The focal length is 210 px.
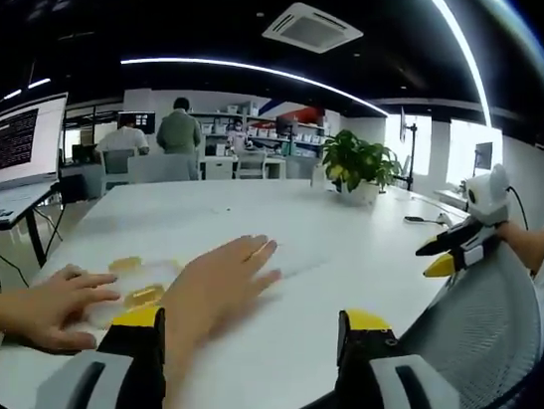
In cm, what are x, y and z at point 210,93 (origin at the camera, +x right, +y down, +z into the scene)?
(-177.9, -338.8, 553.1)

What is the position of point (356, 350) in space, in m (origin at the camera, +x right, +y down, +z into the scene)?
(0.038, 0.061, 0.069)

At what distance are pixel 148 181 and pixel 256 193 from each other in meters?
0.854

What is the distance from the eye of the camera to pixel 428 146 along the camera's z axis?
473.1 cm

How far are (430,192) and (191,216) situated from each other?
6293 mm

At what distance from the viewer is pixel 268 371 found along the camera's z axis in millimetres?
171

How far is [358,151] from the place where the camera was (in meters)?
0.829

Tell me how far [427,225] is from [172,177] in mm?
1575

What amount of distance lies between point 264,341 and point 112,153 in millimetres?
2396

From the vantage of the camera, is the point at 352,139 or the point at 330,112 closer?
the point at 352,139

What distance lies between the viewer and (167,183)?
1.082 metres

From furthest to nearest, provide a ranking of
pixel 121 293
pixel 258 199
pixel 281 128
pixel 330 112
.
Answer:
pixel 330 112
pixel 281 128
pixel 258 199
pixel 121 293

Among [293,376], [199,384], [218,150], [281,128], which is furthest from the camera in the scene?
[218,150]

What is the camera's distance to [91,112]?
157.88 inches

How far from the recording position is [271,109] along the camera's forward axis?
254.83 inches

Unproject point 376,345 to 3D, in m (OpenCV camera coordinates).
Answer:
(0.048, 0.061, 0.069)

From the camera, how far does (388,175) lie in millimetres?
853

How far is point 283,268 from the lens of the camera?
1.260 feet

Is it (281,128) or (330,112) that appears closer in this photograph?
(281,128)

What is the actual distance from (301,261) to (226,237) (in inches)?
7.48

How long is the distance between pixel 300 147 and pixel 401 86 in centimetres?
372.7

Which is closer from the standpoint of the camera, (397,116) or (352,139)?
(352,139)

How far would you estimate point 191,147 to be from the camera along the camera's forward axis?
2393 mm
